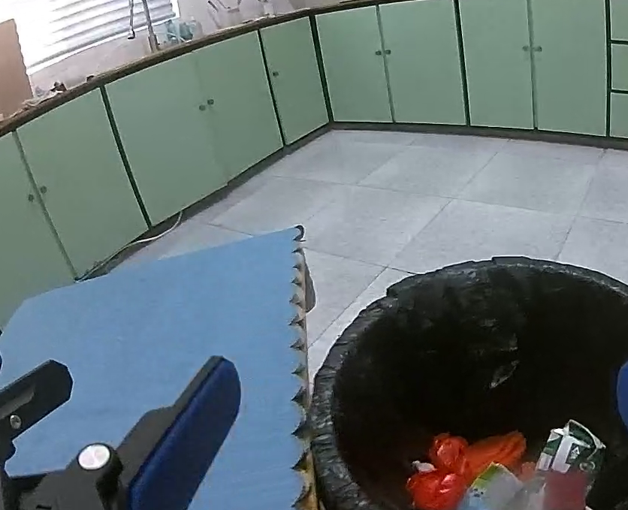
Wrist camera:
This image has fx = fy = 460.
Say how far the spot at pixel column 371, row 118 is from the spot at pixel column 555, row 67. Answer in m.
1.092 metres
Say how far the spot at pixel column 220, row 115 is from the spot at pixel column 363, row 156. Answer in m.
0.737 metres
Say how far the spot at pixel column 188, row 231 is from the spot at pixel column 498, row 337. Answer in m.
1.725 metres
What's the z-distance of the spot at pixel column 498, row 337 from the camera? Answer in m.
0.459 metres
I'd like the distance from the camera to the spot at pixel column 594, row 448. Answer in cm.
38.2 centimetres
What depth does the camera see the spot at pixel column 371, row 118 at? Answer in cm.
251.0 centimetres
